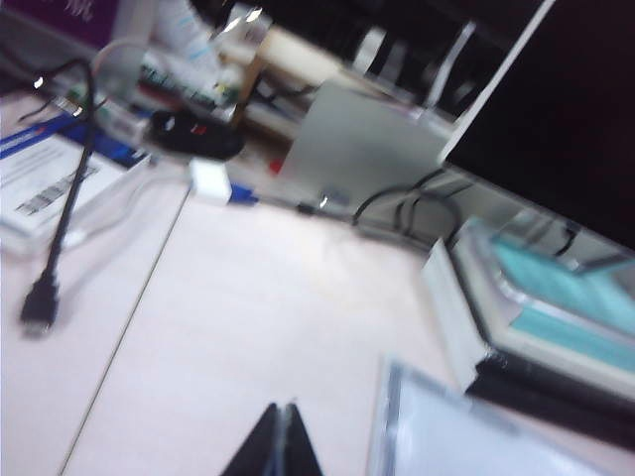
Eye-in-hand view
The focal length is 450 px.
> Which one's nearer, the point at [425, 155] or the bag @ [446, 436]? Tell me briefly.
The bag @ [446, 436] is in front.
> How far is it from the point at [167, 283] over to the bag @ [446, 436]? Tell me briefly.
Around 276 millimeters.
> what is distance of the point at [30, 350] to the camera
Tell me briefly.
The camera is 285 millimeters from the point at [30, 350].
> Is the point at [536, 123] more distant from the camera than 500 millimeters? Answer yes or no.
No.
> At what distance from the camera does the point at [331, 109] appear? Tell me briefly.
550 millimeters or so.
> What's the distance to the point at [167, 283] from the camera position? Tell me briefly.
381 millimeters, roughly.
